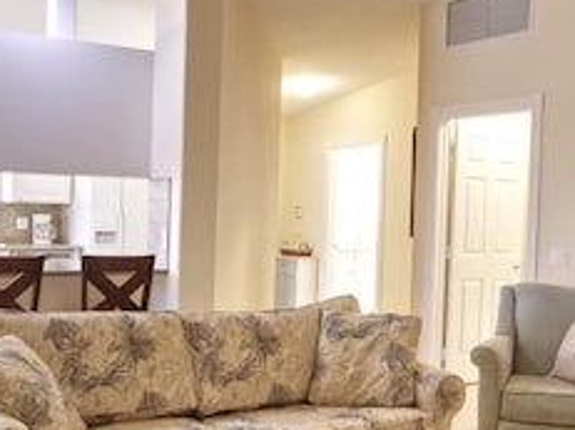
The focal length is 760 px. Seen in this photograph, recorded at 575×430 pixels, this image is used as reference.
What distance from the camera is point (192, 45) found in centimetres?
463

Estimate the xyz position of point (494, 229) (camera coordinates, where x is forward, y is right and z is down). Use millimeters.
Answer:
(5936, 1513, 130)

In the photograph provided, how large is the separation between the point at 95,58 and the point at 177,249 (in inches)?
53.6

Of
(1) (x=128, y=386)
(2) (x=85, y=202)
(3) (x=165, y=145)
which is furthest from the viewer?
(2) (x=85, y=202)

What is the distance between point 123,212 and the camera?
6524mm

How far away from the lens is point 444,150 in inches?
218

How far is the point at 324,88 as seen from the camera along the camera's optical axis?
7527 mm

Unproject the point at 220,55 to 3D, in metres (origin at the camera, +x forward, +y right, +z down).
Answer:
(4.74, -0.43, -0.96)

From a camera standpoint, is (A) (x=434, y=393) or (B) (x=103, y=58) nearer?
(A) (x=434, y=393)

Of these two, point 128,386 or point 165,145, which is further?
point 165,145

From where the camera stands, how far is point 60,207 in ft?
24.8

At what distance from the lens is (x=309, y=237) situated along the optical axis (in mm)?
8303

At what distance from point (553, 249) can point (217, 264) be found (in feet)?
6.73

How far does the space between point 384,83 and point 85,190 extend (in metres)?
2.94

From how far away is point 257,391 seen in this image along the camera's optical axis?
317cm

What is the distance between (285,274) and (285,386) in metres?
4.81

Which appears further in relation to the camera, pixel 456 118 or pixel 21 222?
pixel 21 222

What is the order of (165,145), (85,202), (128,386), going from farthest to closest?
1. (85,202)
2. (165,145)
3. (128,386)

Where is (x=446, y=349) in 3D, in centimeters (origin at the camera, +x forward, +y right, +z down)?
(559, 112, 98)

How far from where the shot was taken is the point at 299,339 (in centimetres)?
337

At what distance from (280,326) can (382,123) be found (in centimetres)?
435

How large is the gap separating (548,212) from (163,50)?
2.60 metres

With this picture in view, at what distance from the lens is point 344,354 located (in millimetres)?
3324
